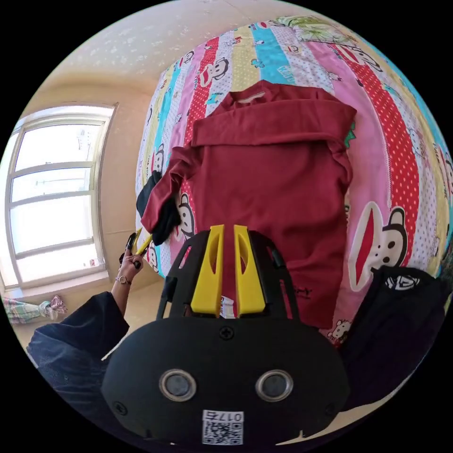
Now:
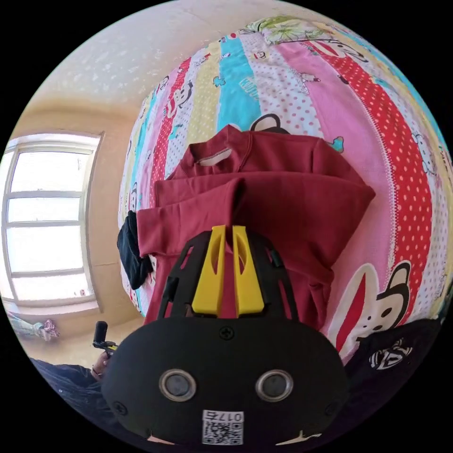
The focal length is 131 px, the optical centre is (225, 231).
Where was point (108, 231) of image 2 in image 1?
[121, 199]
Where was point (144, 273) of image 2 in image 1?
[170, 227]
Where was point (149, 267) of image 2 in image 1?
[177, 220]
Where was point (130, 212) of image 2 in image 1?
[154, 171]
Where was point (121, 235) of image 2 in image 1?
[142, 195]
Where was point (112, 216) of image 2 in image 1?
[126, 184]
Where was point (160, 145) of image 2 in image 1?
[195, 109]
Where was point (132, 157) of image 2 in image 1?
[155, 122]
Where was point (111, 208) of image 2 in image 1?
[125, 176]
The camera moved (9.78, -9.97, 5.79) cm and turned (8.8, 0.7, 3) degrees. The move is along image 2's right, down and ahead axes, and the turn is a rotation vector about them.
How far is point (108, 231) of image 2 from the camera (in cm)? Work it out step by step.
Same point in image 1: (121, 199)
Lens distortion: too large to triangulate
Depth ≈ 97.5 cm
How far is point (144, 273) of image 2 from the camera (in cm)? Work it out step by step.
Same point in image 1: (170, 227)
Lens distortion: too large to triangulate
Depth ≈ 48.1 cm
